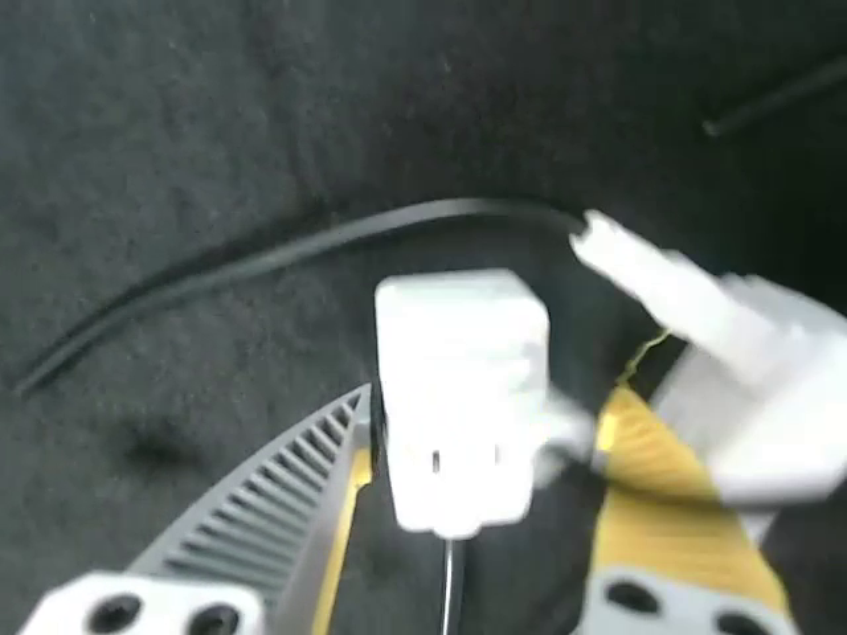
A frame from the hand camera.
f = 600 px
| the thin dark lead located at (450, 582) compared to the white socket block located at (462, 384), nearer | white socket block |
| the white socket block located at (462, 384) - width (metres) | 0.03 |
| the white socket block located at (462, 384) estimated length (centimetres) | 5 |
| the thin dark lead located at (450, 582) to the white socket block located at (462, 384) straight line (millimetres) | 75 |
